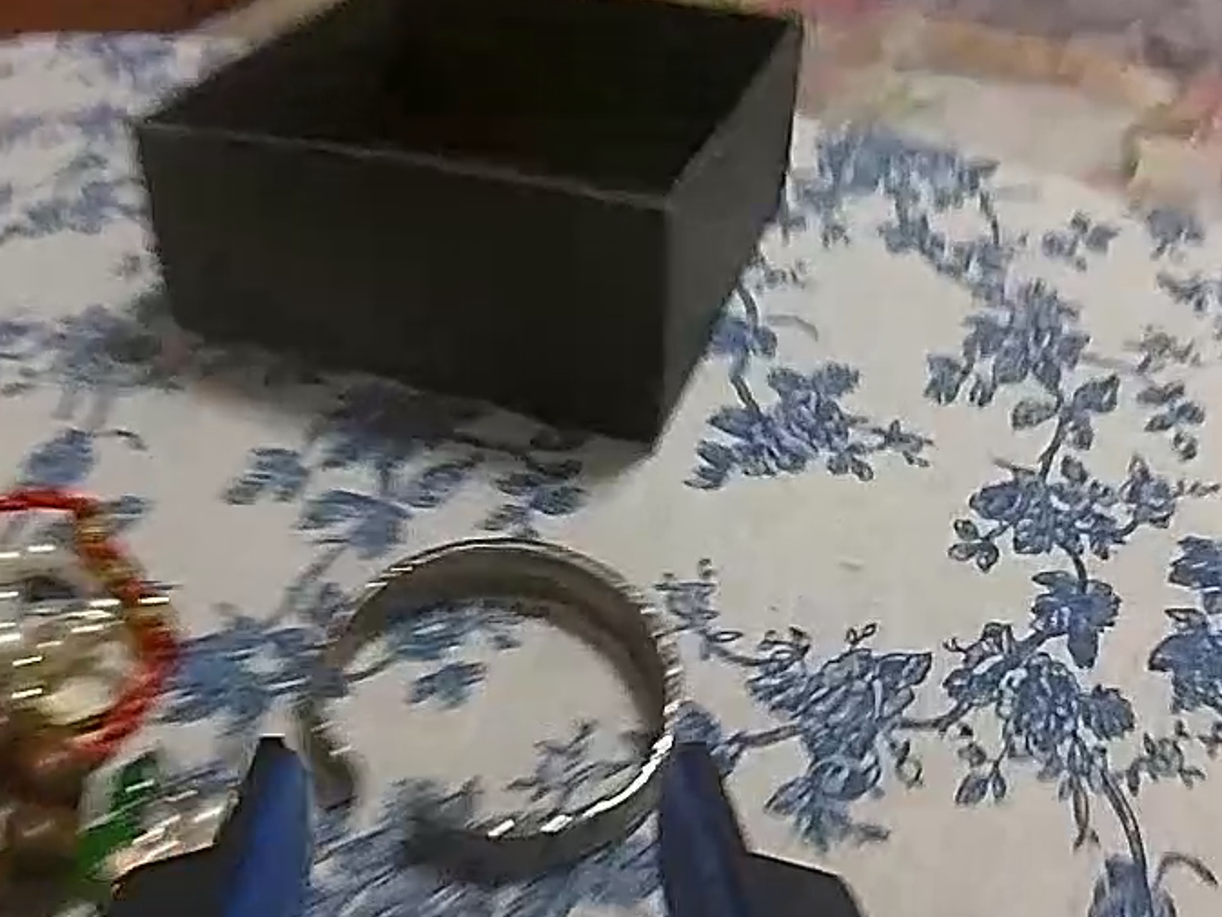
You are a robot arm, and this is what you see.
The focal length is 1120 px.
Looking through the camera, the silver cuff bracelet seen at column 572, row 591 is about 8.0 inches away.
